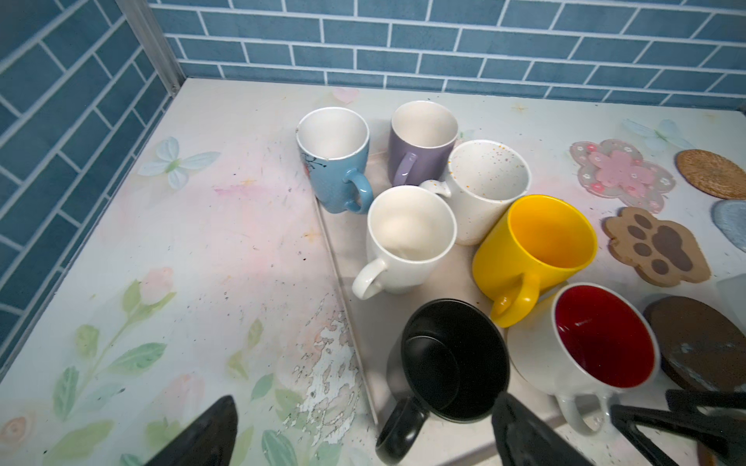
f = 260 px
Input: Pushing the yellow mug over toward the handle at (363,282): left or right, camera view?
Output: left
Input: After a left-right flip of the image, is the handle to the left or right of the yellow mug?
Output: right
